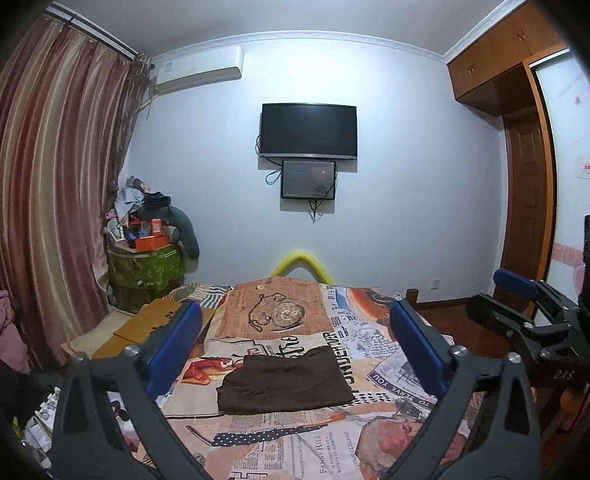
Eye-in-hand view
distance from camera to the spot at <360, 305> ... 0.91 m
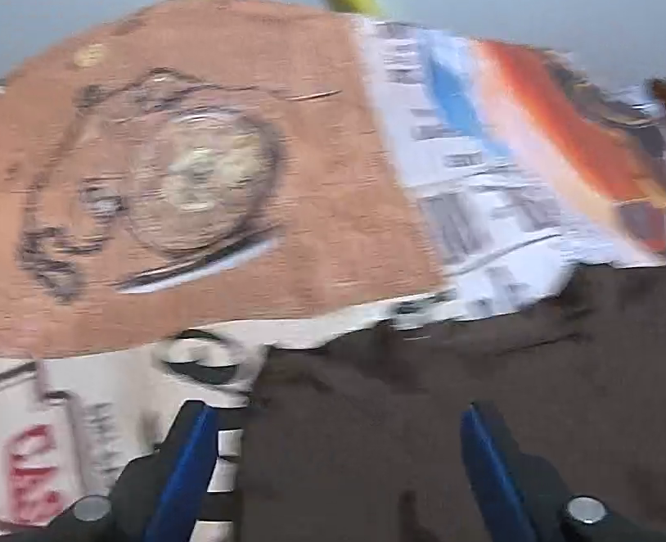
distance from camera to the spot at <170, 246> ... 0.34 m
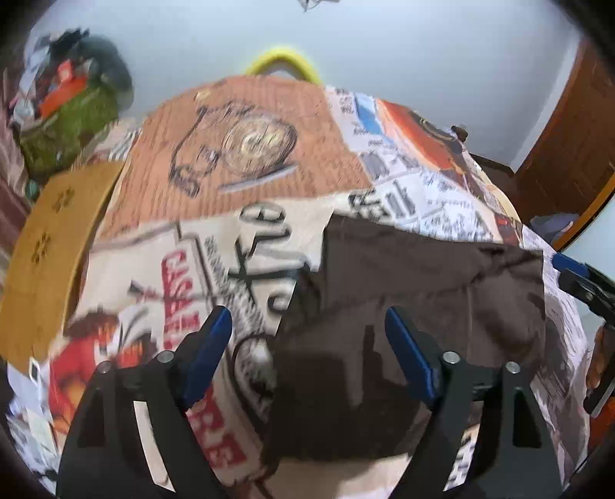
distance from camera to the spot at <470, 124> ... 1.22 m
